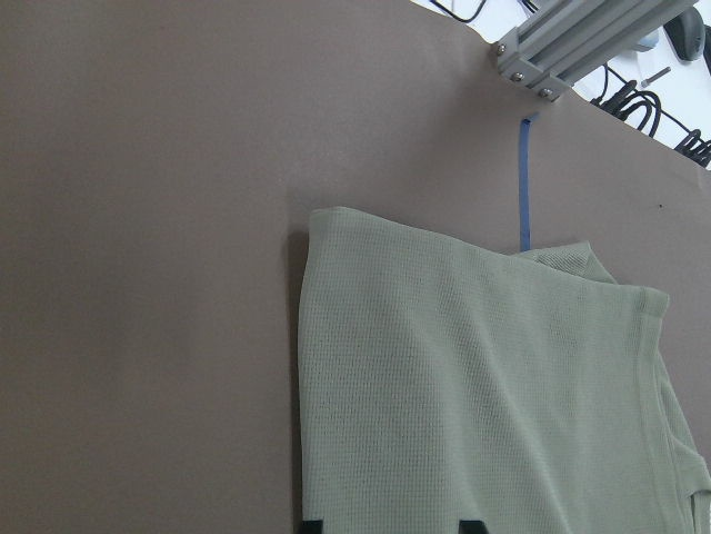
Tell me the distance from the viewpoint to pixel (236, 497).
[A] 24 centimeters [B] 16 centimeters [C] 11 centimeters
[A]
Tell me the distance from the viewpoint to pixel (536, 448).
[A] 34 centimeters [B] 20 centimeters
[A]
Tell me the distance from the viewpoint to pixel (62, 455).
[A] 21 centimeters [B] 5 centimeters [C] 10 centimeters [D] 2 centimeters
[A]
Tell me the distance from the viewpoint to pixel (122, 97).
[A] 27 centimeters [B] 15 centimeters
[A]
Tell me the distance from the viewpoint to pixel (29, 194).
[A] 47 centimeters [B] 95 centimeters [C] 191 centimeters [D] 23 centimeters
[D]
Tell me the distance from the viewpoint to pixel (4, 238).
[A] 22 centimeters [B] 40 centimeters
[A]
